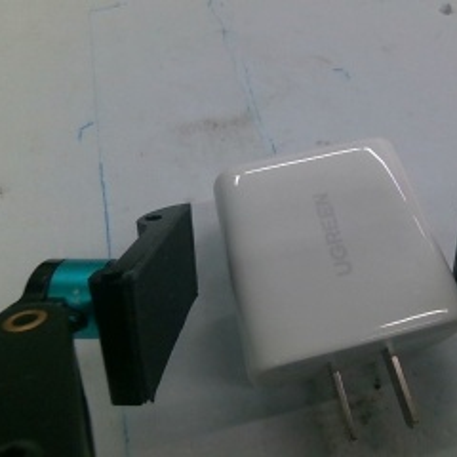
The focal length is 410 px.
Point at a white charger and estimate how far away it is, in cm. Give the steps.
Location: (347, 290)
Endpoints: (238, 311), (450, 271)
Size in pixels = sqrt((450 - 238)^2 + (311 - 271)^2) = 216 px
True size ≈ 4.5 cm
Depth = focal length * true size / size in pixels = 410 * 4.5 / 216 = 8.5 cm
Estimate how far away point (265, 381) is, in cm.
8.6
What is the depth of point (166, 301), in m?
0.08
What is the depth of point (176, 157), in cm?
13.9
